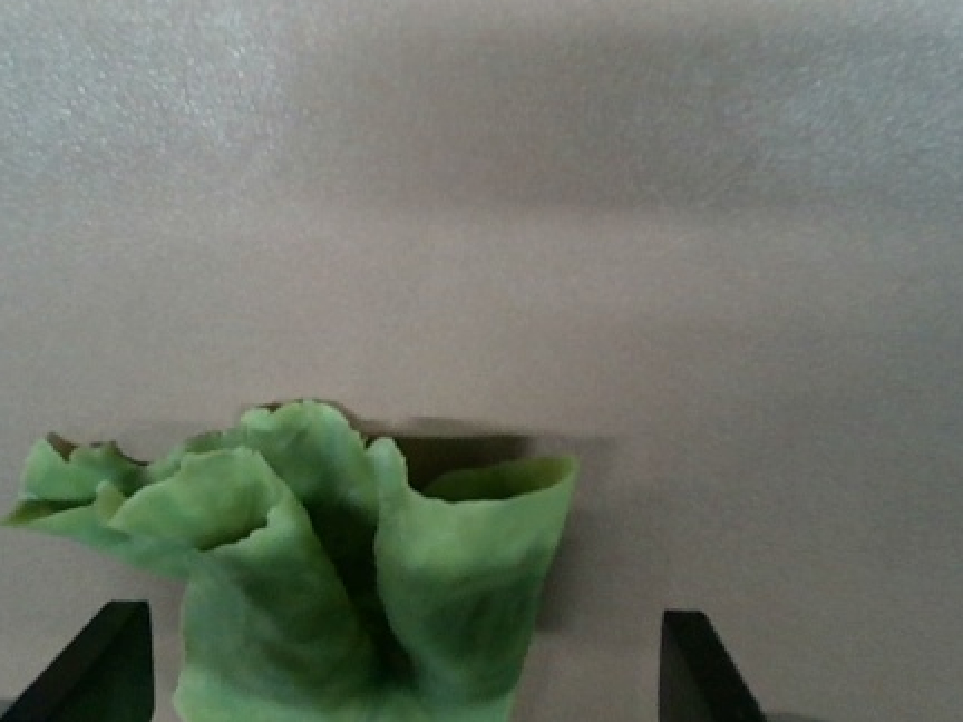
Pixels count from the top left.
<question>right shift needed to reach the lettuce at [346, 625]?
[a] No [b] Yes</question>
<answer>[a] No</answer>
